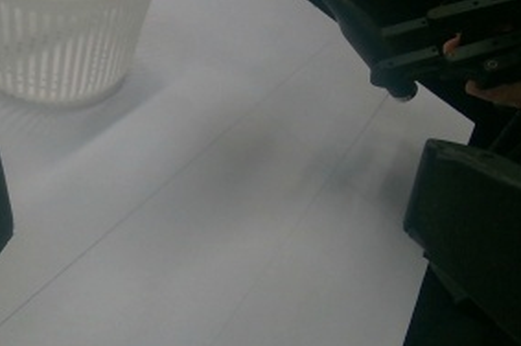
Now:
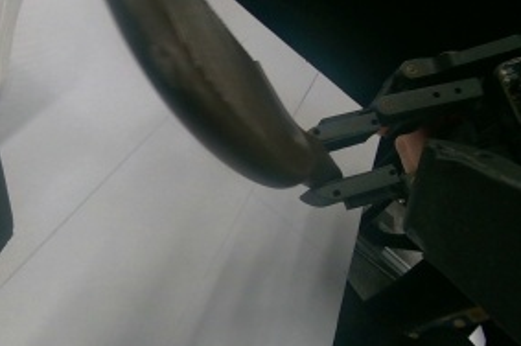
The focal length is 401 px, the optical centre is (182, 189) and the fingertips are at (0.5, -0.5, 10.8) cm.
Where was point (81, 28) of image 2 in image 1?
[187, 33]
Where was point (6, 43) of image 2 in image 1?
[131, 41]
